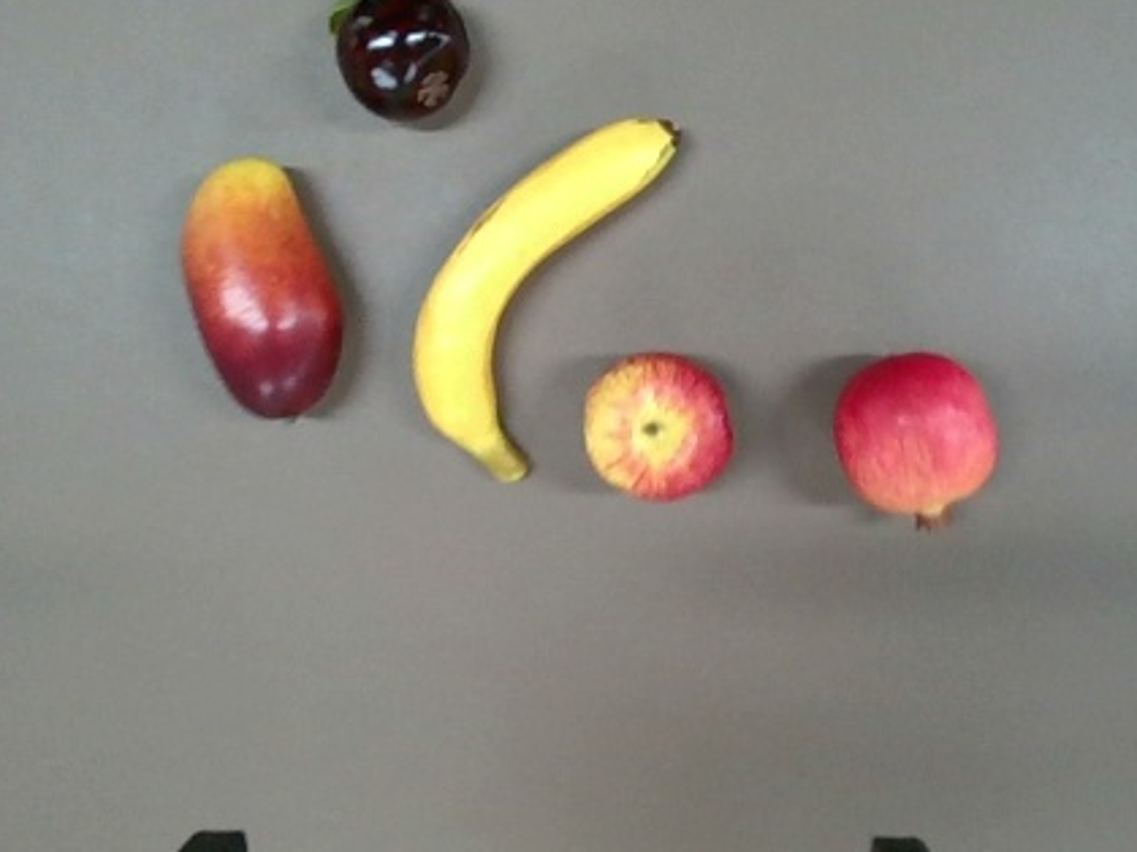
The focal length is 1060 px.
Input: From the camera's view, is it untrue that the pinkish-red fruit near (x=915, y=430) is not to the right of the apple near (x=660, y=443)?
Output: yes
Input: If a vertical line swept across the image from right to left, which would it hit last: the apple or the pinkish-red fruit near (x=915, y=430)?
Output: the apple
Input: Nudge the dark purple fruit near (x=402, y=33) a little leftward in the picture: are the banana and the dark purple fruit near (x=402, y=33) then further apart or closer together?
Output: further apart
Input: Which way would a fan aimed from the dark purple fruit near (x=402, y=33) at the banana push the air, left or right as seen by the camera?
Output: right
